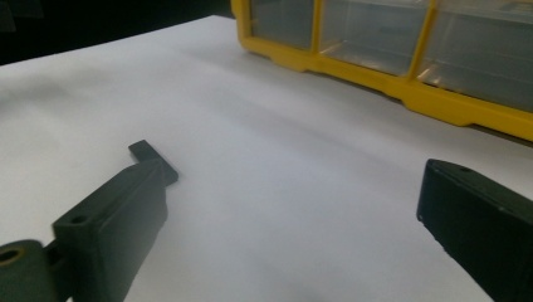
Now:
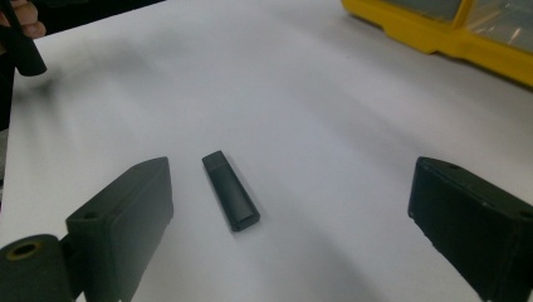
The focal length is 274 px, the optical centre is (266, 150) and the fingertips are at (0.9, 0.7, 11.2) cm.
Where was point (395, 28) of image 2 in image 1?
[278, 57]
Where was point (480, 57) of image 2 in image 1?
[331, 70]
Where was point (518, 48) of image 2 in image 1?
[349, 62]
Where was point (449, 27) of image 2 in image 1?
[309, 52]
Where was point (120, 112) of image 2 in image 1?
[44, 127]
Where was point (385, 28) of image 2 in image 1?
[272, 58]
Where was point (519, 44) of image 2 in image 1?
[349, 60]
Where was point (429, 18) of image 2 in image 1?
[297, 48]
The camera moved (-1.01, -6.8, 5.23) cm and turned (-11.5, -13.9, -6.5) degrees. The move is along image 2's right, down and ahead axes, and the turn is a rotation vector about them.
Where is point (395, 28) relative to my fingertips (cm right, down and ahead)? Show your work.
Same point in image 1: (278, 57)
Lens distortion: small
With the camera's turn undone = (278, 57) rotated by (11.5, 13.9, 6.5) degrees = (367, -10)
Parallax in y = -10 - 28 = -38 px
Pixels from centre = -10 - 150 = -160 px
Depth = (focal length * move down - pixels from centre * move ahead) / parallax = (274 * (-6.8) - (-160) * 5.23) / (-38) = (-1863.2 - (-836.8)) / (-38) = -1026.4 / (-38) = 27.0 cm
Right of the camera ~ 12.9 cm
Down from the camera ~ -12.2 cm
Offset = (right, down, depth) - fingertips = (12.9, -12.2, 27.0) - (0.9, 0.7, 11.2) = (12.0, -12.9, 15.8) cm
Between the fingers? no
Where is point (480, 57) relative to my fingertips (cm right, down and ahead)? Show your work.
Same point in image 1: (331, 70)
Lens distortion: small
With the camera's turn undone = (331, 70) rotated by (11.5, 13.9, 6.5) degrees = (431, 7)
Parallax in y = 7 - 57 = -50 px
Pixels from centre = 7 - 150 = -143 px
Depth = (focal length * move down - pixels from centre * move ahead) / parallax = (274 * (-6.8) - (-143) * 5.23) / (-50) = (-1863.2 - (-747.89)) / (-50) = -1115.31 / (-50) = 22.3 cm
Right of the camera ~ 17.7 cm
Down from the camera ~ -7.6 cm
Offset = (right, down, depth) - fingertips = (17.7, -7.6, 22.3) - (0.9, 0.7, 11.2) = (16.8, -8.3, 11.1) cm
Between the fingers? no
